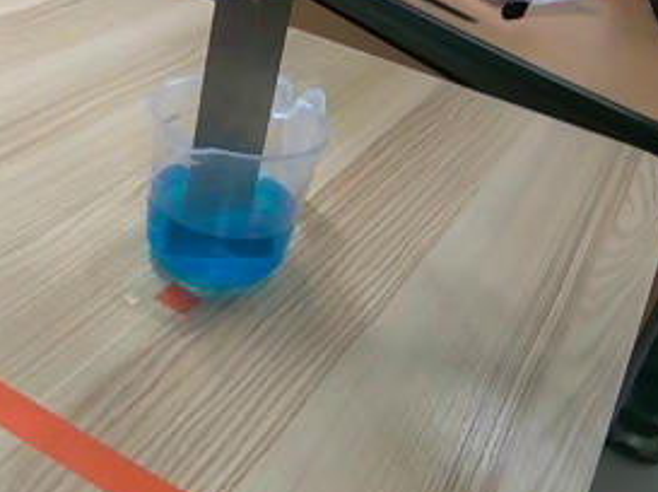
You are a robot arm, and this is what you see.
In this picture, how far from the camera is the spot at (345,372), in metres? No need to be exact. About 0.47m
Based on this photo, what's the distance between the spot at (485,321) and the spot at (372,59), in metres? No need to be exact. About 0.37m
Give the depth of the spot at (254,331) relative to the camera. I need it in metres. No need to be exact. About 0.48m
